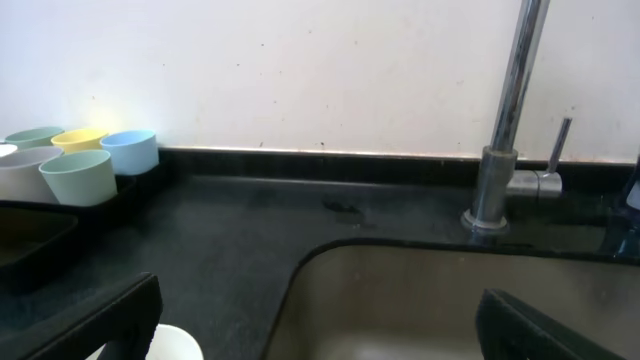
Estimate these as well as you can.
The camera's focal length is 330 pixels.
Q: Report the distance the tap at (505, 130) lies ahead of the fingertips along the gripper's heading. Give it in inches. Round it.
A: 11
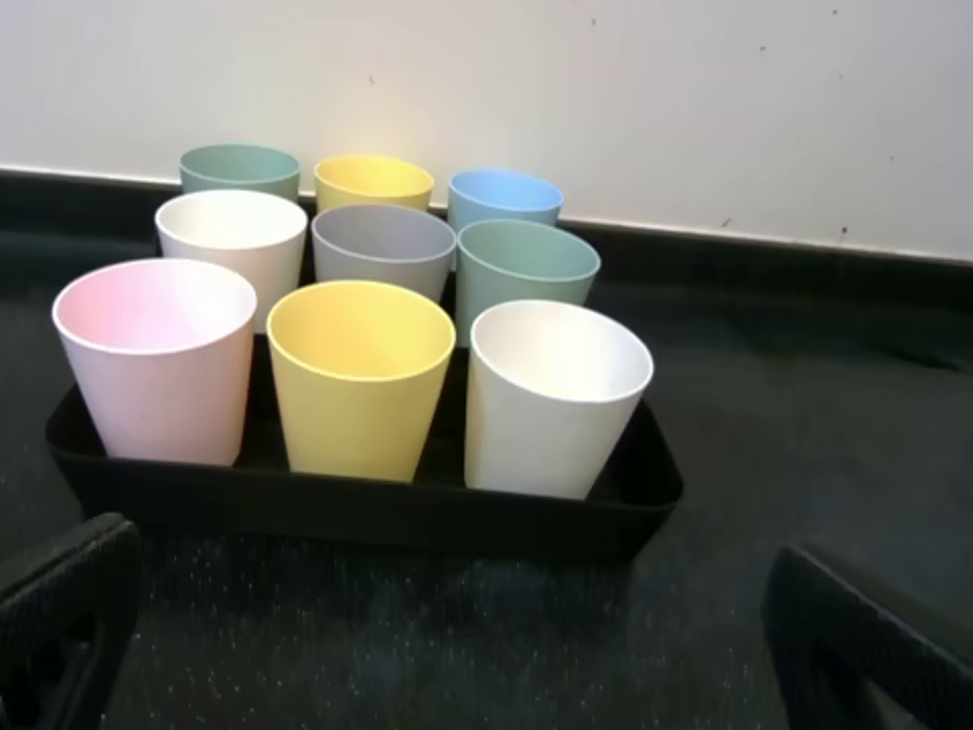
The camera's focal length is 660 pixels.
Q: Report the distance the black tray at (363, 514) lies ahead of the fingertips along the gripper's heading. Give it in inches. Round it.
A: 5
